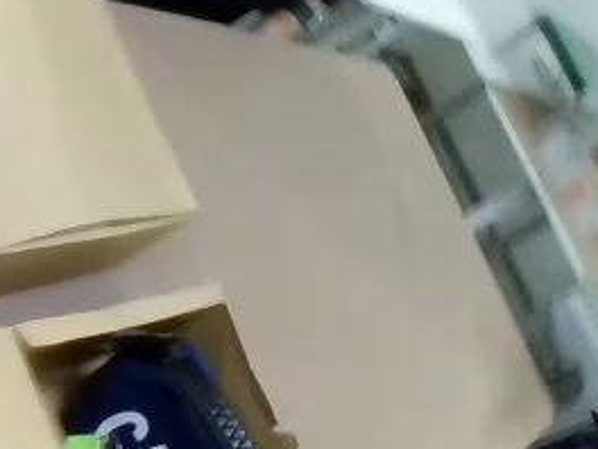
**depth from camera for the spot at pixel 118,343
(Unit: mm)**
510

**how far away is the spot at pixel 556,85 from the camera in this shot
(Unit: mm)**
2361

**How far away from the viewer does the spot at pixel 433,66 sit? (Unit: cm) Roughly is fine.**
197

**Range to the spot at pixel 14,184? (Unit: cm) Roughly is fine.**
45

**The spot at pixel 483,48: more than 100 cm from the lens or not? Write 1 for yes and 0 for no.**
1

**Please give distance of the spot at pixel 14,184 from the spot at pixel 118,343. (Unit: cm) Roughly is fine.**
13

